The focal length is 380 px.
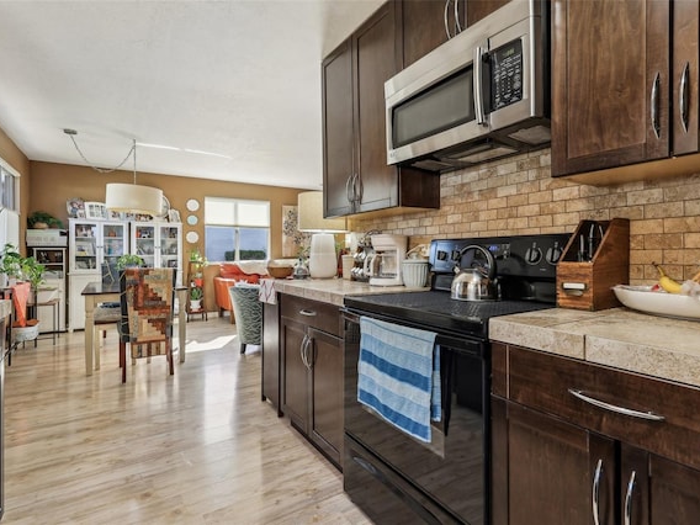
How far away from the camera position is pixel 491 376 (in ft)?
3.45

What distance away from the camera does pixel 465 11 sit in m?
1.59

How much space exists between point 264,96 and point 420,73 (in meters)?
2.25

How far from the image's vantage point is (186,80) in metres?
3.14

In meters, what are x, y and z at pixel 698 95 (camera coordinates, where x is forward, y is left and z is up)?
(0.97, -0.86, 0.41)

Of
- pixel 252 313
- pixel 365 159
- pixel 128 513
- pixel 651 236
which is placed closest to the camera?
pixel 651 236

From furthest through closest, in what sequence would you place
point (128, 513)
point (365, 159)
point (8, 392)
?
point (8, 392), point (365, 159), point (128, 513)

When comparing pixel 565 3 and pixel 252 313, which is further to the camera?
pixel 252 313

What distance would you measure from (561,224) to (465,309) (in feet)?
2.05

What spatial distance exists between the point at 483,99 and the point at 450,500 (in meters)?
1.37

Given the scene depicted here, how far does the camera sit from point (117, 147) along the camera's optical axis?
491cm

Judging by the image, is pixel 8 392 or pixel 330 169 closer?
pixel 330 169

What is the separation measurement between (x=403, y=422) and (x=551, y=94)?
1.21 m

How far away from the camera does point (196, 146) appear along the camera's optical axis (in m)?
4.95

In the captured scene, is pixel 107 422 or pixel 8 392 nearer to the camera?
pixel 107 422

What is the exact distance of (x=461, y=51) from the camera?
1.49 m

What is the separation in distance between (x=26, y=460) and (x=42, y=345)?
3.24 metres

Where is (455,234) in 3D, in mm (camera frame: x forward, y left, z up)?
(2007, -550, 145)

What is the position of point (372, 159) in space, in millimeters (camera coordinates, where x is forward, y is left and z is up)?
(2151, -127, 580)

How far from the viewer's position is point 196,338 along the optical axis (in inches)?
197

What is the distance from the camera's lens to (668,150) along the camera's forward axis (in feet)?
3.35

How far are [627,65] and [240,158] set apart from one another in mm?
5214

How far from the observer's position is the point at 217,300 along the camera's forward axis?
6793mm
